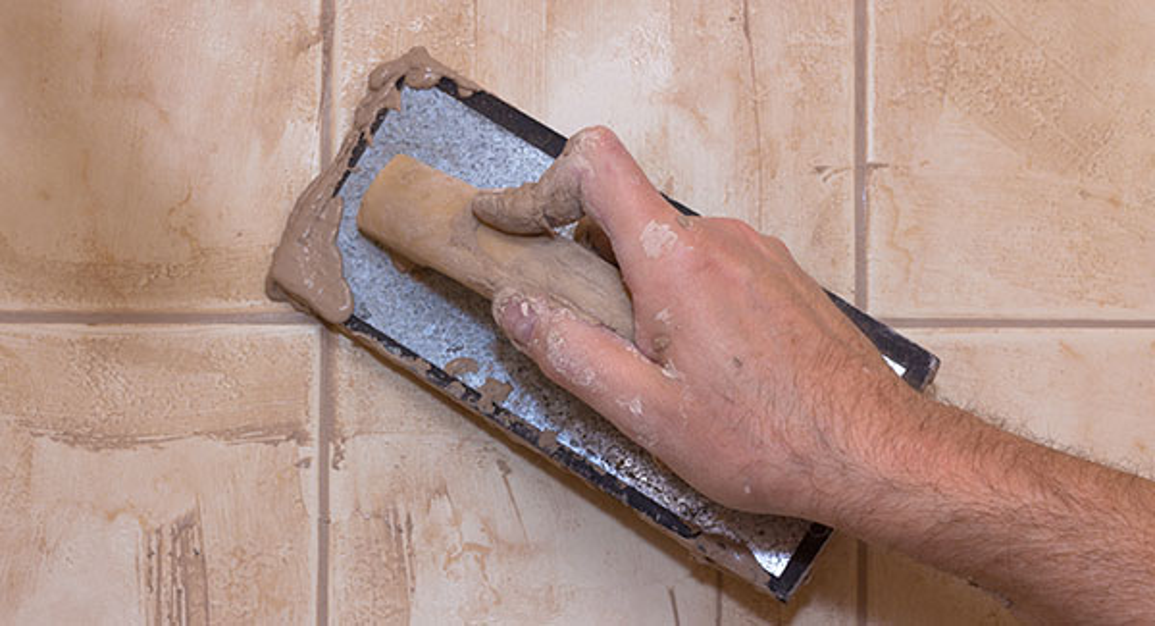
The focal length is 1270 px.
Q1. Q: distance between the wooden handle seen at (482, 249) and the grout float seen at (322, 201), in mm?
A1. 79 millimeters

Q2. Tell me the distance from the viewpoint to the wooden handle seen at (482, 249). (Unit: mm)
A2. 451 millimeters

